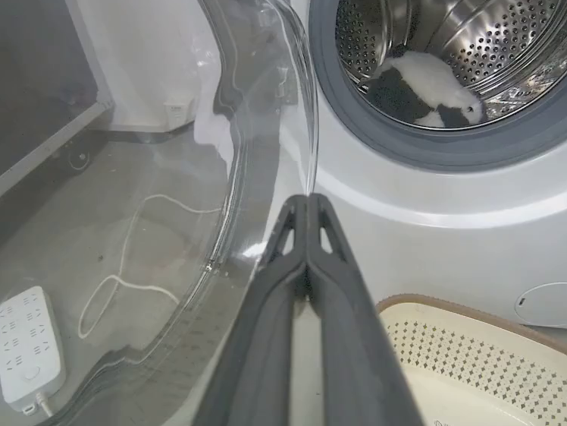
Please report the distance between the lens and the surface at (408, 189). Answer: Approx. 0.486 m
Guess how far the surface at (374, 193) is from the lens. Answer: Approx. 0.504 m
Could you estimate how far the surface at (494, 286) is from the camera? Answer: Approx. 0.545 m
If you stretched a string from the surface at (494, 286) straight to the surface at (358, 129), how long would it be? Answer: Approx. 0.325 m
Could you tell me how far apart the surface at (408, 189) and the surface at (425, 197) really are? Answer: Approx. 0.026 m
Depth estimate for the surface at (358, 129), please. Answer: Approx. 0.451 m
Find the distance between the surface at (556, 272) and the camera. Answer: Approx. 0.498 m
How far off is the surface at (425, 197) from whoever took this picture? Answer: Approx. 0.486 m
